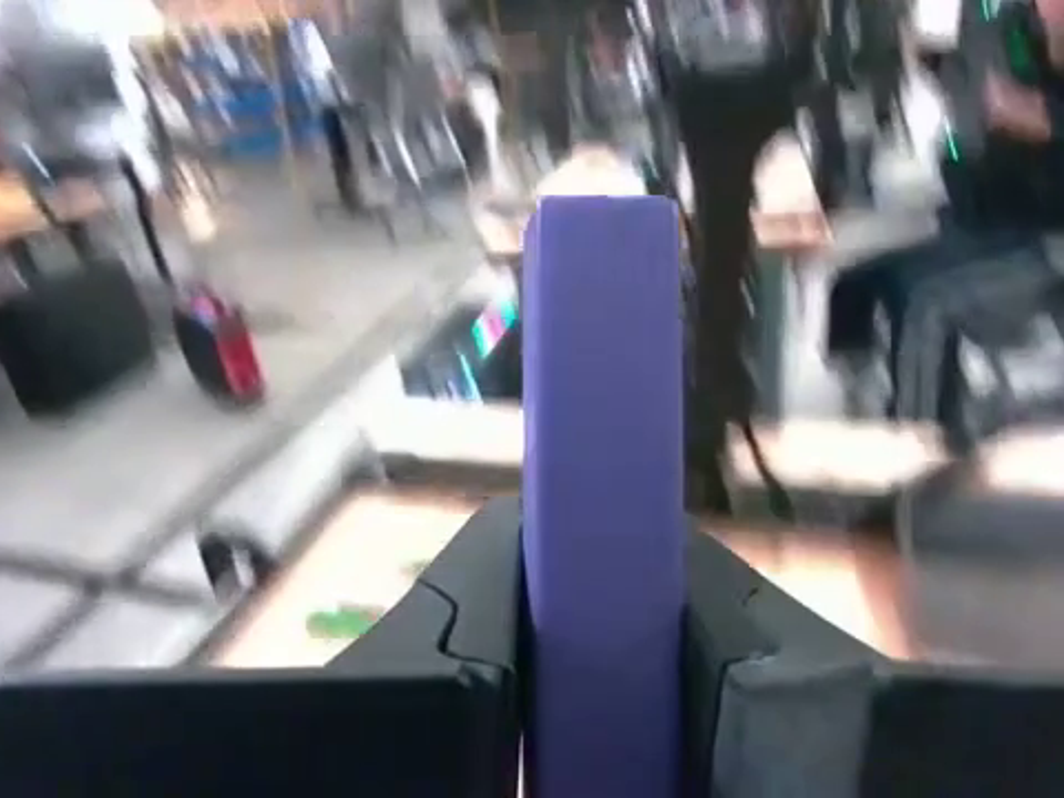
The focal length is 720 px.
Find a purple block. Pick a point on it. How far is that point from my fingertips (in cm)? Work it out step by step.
Where the fingertips would meet: at (572, 531), depth ≈ 11.0 cm
Purple block: at (606, 475), depth ≈ 7.1 cm
Ahead = object depth − fingertip depth = 7.1 − 11.0 = -3.9 cm
Right of the fingertips ≈ 0.0 cm
Down from the fingertips ≈ -1.2 cm
Distance = √(ahead² + right² + down²) = √((-3.9)² + 0.0² + (-1.2)²) = 4.1 cm
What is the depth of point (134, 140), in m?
3.98
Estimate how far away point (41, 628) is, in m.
1.92
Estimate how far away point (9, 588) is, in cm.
209.8
